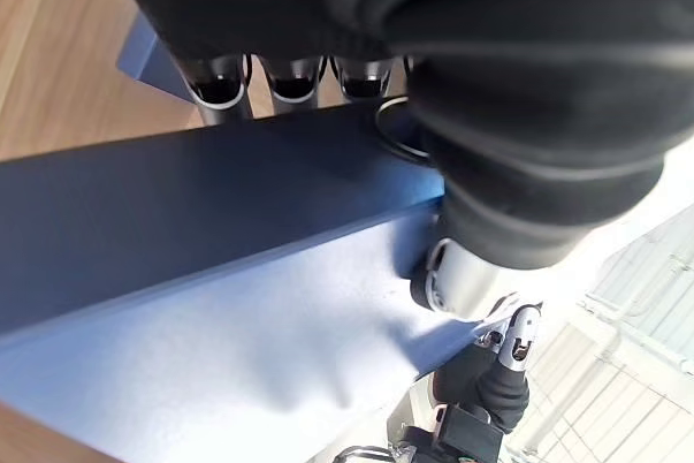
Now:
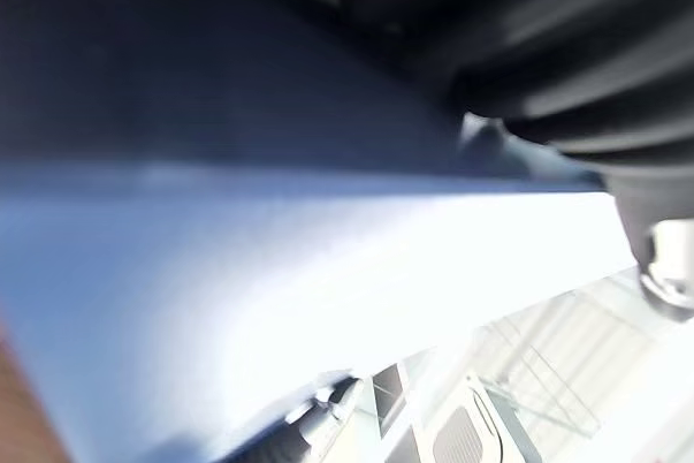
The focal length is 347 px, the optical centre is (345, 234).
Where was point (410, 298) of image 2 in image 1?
hidden
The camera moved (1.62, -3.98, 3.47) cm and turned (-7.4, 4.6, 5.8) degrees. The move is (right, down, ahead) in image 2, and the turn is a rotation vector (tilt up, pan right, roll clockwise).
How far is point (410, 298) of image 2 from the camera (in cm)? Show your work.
Same point in image 1: hidden, so can't triangulate
Estimated depth ≈ 10.7 cm
